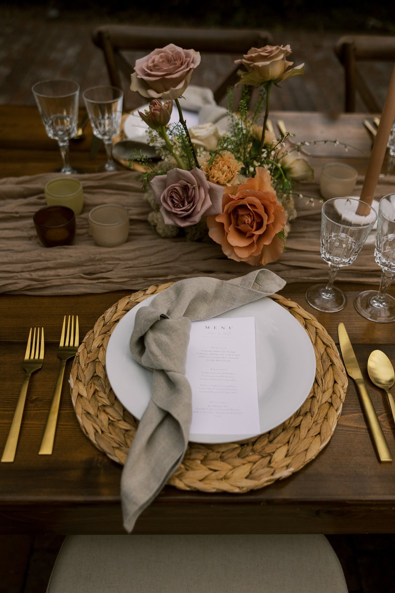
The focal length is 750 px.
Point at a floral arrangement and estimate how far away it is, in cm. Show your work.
Pixel: (220, 161)
Edges: (186, 51), (254, 264)
Span in the image = √((254 - 186)² + (264 - 51)²) = 224 px
True span ≈ 32.9 cm
Depth = focal length × true span / span in the image = 750 × 32.9 / 224 = 110.2 cm
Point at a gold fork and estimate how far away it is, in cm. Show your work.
Pixel: (64, 356)
Edges: (44, 453), (73, 315)
Span in the image = √((73 - 44)² + (453 - 315)²) = 141 px
True span ≈ 18.4 cm
Depth = focal length × true span / span in the image = 750 × 18.4 / 141 = 97.9 cm
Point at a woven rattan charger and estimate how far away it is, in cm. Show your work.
Pixel: (224, 456)
Edges: (72, 394), (333, 427)
Span in the image = √((333 - 72)² + (427 - 394)²) = 263 px
True span ≈ 32.1 cm
Depth = focal length × true span / span in the image = 750 × 32.1 / 263 = 91.5 cm
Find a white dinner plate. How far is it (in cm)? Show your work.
Pixel: (271, 366)
Edges: (107, 369), (315, 362)
Span in the image = √((315 - 107)² + (369 - 362)²) = 208 px
True span ≈ 26.7 cm
Depth = focal length × true span / span in the image = 750 × 26.7 / 208 = 96.3 cm
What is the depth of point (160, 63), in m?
1.02
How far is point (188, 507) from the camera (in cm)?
88.0
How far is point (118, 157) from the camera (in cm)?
145.2
